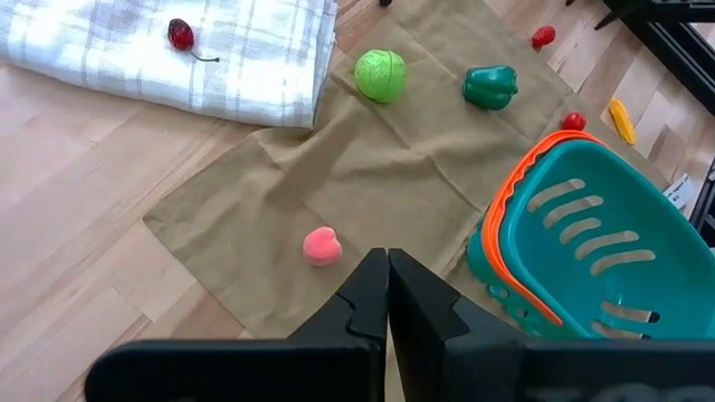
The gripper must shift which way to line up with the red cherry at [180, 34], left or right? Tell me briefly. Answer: I'd say left.
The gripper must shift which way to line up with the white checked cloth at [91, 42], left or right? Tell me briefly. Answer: I'd say left.
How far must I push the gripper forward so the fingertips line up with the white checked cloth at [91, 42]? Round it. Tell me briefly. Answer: 21 cm more.
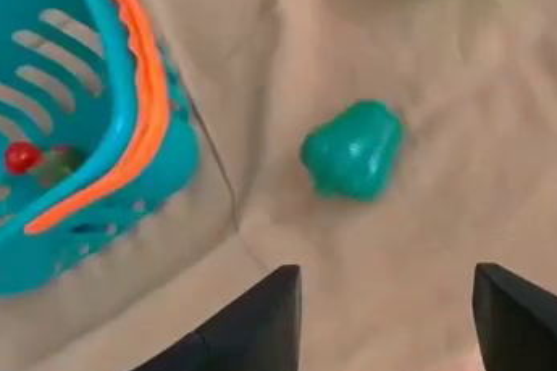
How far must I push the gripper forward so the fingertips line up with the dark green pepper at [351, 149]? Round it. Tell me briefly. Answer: 16 cm more.
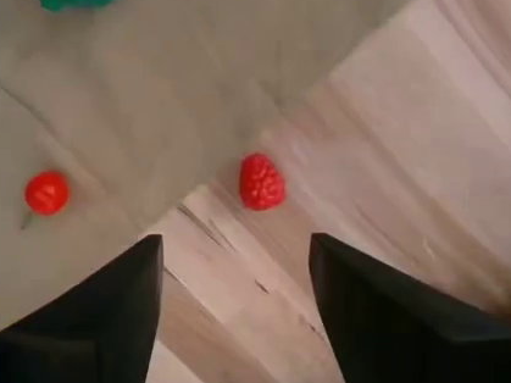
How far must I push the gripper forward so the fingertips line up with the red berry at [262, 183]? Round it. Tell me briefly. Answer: 8 cm more.
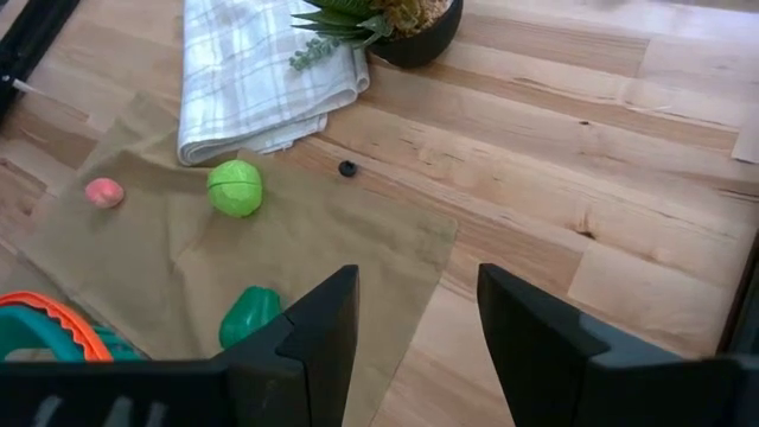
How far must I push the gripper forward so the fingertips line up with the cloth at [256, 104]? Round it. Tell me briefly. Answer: 30 cm more.
